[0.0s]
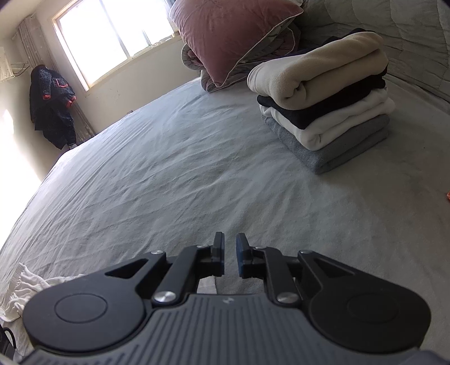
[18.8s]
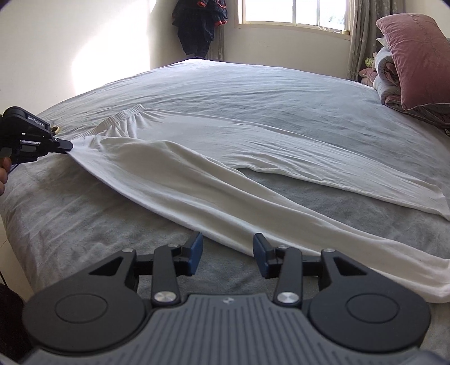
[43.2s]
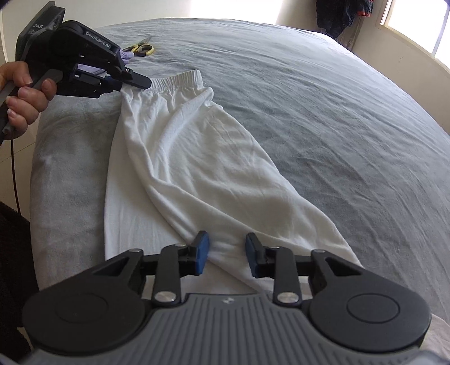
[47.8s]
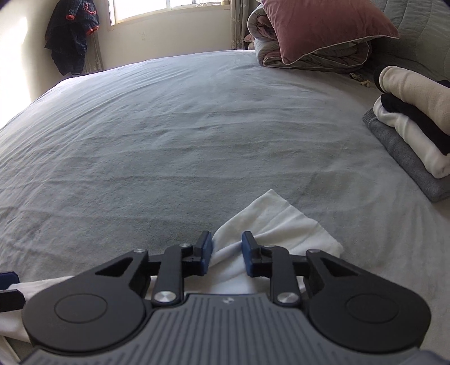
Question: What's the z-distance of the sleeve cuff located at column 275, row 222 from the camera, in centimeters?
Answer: 15.3 cm.

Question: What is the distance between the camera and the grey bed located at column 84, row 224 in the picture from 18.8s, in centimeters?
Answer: 19.4 cm.

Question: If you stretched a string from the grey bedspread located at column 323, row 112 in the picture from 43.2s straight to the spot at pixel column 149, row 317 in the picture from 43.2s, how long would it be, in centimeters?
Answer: 39.3 cm.

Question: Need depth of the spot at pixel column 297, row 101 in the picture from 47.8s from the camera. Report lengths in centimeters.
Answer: 37.8 cm.

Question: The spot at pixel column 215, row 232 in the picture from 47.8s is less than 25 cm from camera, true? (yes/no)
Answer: Yes.

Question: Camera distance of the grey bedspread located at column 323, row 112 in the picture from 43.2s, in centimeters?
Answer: 33.9 cm.

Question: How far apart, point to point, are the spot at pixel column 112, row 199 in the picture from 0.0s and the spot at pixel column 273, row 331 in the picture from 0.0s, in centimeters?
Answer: 49.5 cm.

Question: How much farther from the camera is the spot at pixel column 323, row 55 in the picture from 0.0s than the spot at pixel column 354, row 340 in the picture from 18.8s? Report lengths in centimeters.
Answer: 15.8 cm.

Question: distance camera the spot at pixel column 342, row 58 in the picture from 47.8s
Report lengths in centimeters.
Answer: 61.9 cm.

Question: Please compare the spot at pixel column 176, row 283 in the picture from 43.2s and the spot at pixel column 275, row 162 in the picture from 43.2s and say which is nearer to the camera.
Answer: The spot at pixel column 176, row 283 in the picture from 43.2s.

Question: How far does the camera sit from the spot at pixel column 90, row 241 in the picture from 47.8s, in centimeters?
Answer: 16.0 cm.

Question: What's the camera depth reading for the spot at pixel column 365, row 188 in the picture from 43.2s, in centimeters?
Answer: 23.4 cm.

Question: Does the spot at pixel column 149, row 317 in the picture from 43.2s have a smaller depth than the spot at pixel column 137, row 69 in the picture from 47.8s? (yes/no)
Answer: Yes.

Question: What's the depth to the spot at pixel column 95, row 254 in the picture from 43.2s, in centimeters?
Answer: 13.5 cm.

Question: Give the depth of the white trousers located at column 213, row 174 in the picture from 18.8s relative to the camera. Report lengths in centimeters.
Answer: 25.1 cm.

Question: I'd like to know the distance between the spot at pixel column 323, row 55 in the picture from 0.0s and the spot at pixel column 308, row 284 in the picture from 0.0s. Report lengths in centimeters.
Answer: 24.3 cm.

